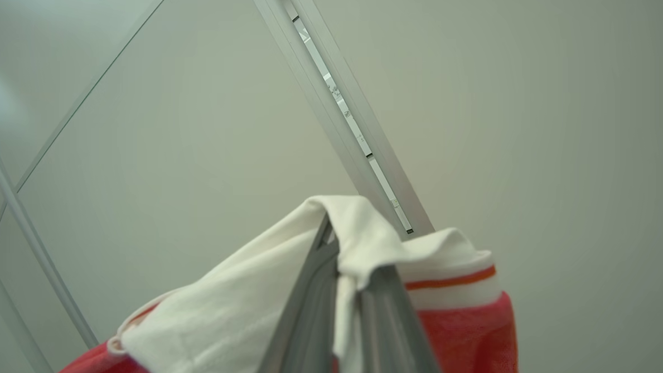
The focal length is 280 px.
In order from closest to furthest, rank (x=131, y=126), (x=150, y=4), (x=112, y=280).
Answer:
(x=150, y=4) → (x=131, y=126) → (x=112, y=280)

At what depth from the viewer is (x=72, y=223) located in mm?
647

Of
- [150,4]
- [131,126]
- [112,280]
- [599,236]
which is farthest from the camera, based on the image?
[112,280]

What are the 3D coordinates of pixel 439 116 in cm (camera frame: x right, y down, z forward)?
(15.5, -10.1, 39.4)

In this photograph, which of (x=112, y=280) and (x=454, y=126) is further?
(x=112, y=280)

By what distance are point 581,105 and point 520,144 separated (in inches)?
3.31

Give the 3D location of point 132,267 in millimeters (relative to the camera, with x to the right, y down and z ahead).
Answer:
(-434, 178, 603)

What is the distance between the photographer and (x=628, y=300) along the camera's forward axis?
342mm

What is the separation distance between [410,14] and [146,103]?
0.492 meters

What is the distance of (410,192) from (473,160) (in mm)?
99

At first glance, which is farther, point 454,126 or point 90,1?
point 90,1

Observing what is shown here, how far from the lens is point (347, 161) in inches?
16.98

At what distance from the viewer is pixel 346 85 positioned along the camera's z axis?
16.33 inches

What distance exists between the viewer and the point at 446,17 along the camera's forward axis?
370mm

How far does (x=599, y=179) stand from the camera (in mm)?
338

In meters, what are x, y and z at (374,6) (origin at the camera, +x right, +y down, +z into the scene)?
(0.063, -0.264, 0.397)

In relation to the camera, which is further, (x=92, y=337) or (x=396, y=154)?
(x=92, y=337)

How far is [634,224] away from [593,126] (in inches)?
5.47

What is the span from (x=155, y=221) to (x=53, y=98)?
0.374 metres

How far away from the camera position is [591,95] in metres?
0.328

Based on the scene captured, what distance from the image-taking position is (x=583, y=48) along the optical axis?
32.4 cm

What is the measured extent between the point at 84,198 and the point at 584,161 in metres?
0.934

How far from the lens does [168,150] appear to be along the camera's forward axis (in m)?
0.524
